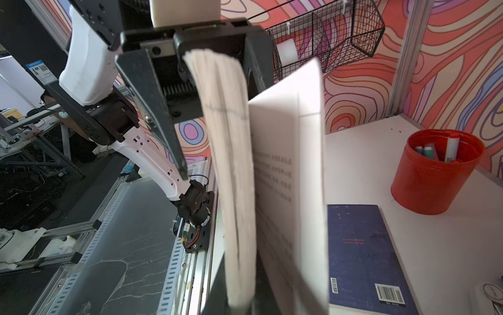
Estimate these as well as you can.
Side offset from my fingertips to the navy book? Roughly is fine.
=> Right by 246 mm.
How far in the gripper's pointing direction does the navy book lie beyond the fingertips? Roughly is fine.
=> 142 mm.
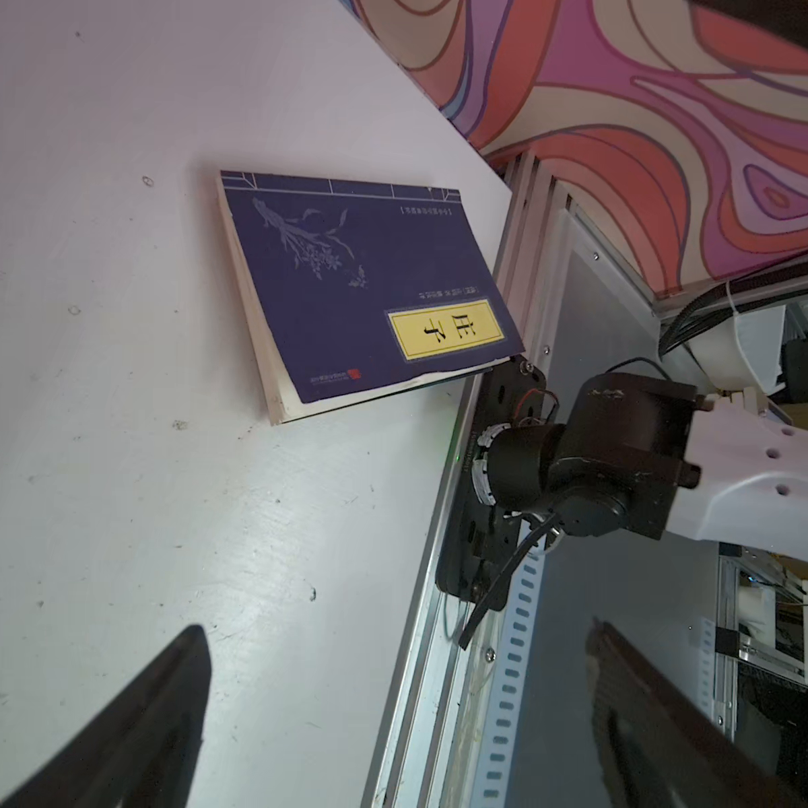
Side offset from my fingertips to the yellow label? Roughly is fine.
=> Right by 30 mm.
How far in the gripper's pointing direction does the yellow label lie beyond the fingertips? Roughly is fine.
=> 219 mm.
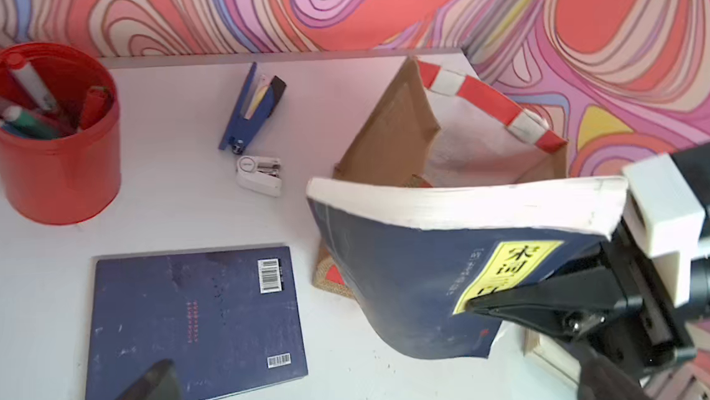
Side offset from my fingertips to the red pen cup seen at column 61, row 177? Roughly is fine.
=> Left by 290 mm.
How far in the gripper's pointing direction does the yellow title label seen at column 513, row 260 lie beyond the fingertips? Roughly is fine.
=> 94 mm.
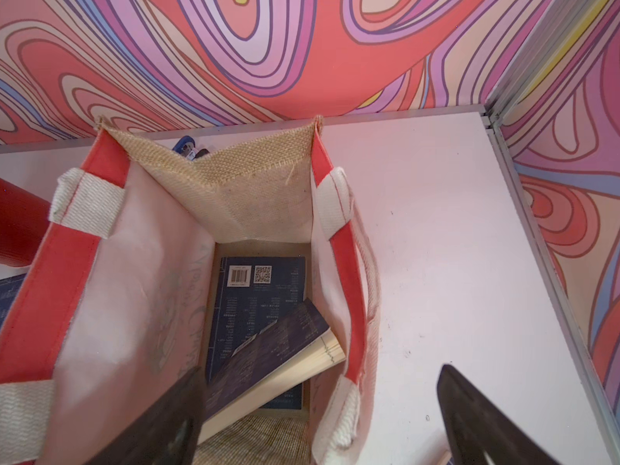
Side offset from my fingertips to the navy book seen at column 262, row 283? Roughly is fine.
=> Left by 93 mm.
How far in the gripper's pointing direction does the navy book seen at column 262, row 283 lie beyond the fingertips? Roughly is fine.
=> 251 mm.
